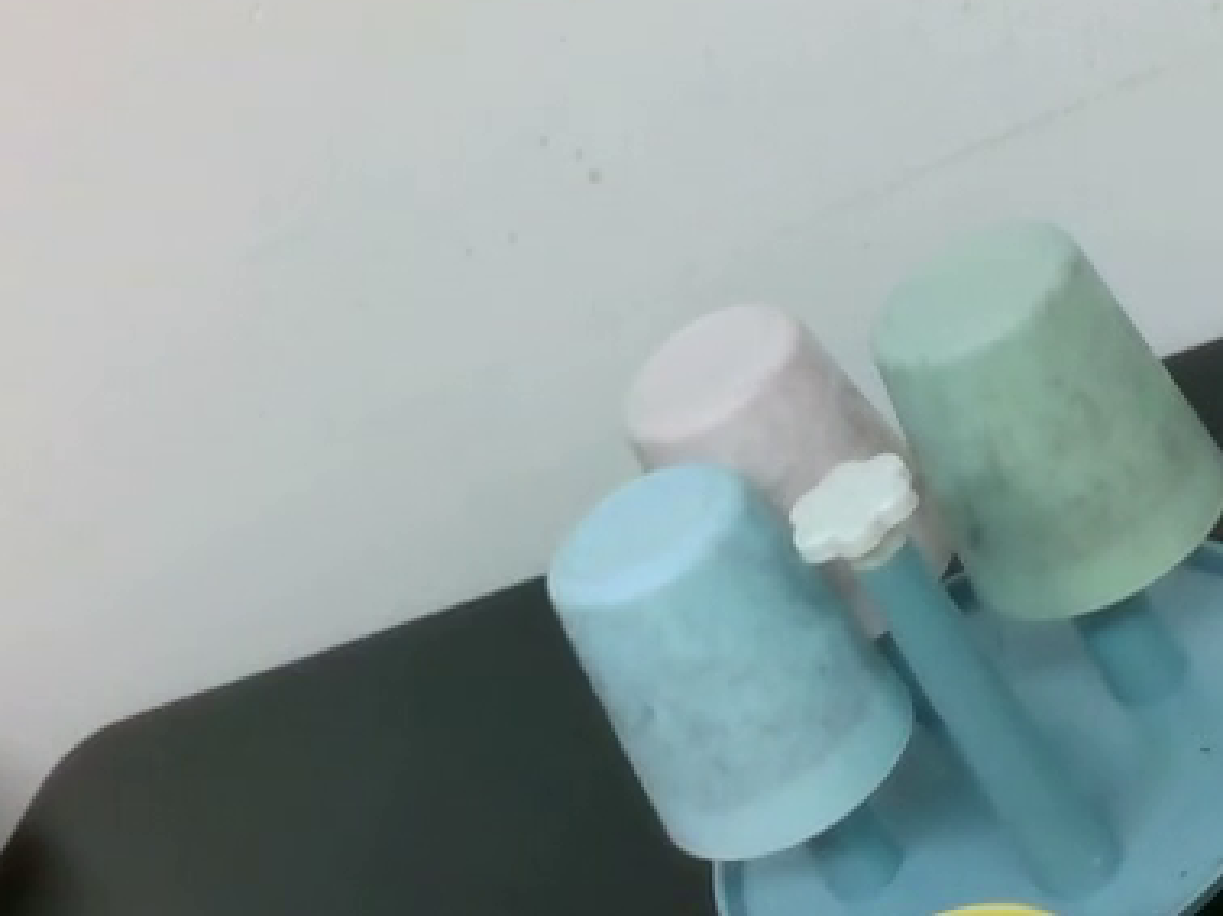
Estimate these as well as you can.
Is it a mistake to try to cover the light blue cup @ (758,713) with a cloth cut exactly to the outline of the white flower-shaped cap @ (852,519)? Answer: yes
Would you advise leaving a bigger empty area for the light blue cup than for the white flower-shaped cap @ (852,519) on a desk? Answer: yes
